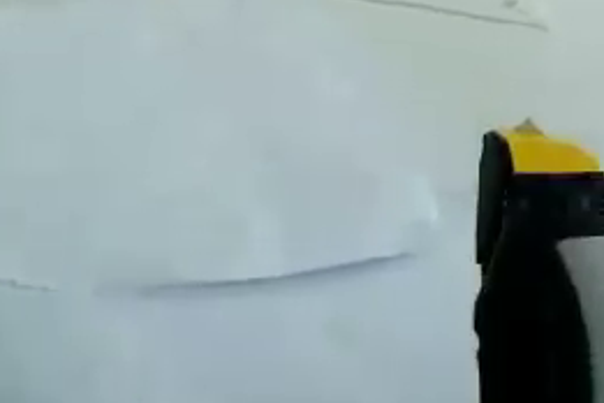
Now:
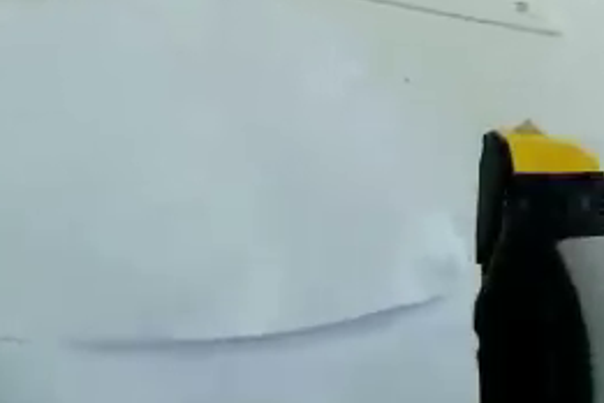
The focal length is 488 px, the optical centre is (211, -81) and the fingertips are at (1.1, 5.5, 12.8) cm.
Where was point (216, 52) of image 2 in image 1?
[225, 49]
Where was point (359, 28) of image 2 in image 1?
[358, 25]
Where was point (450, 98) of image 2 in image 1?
[449, 96]
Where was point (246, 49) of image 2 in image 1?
[253, 46]
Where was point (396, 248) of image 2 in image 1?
[384, 216]
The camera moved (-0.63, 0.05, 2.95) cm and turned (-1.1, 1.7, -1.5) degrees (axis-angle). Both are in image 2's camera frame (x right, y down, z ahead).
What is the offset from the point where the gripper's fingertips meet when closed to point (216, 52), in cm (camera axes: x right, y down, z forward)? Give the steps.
In image 1: (225, 49)
Lens distortion: too large to triangulate
Depth ≈ 30.3 cm
Right of the camera ≈ 0.3 cm
Down from the camera ≈ 8.5 cm
From the fingertips = (right, down, depth) − fingertips = (0.3, 8.5, 30.3) − (1.1, 5.5, 12.8) = (-0.8, 3.0, 17.5) cm
Between the fingers? no
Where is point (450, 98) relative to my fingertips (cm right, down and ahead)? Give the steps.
In image 1: (449, 96)
Lens distortion: too large to triangulate
Depth ≈ 24.4 cm
Right of the camera ≈ 13.8 cm
Down from the camera ≈ 10.3 cm
From the fingertips = (right, down, depth) − fingertips = (13.8, 10.3, 24.4) − (1.1, 5.5, 12.8) = (12.7, 4.8, 11.6) cm
Between the fingers? no
